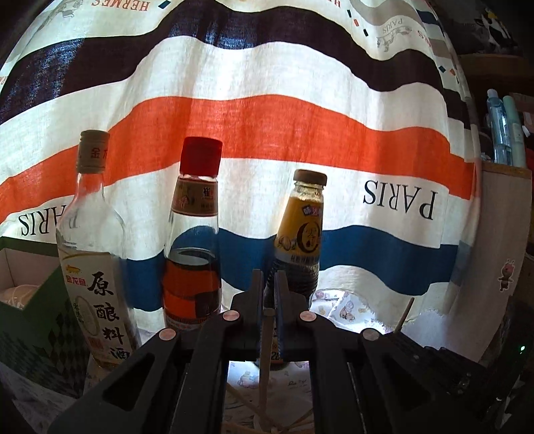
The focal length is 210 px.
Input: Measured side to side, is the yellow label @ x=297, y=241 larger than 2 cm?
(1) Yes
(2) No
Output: 1
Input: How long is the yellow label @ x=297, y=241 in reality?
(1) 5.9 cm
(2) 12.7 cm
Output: 1
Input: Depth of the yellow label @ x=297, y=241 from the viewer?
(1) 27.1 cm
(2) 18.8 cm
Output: 2
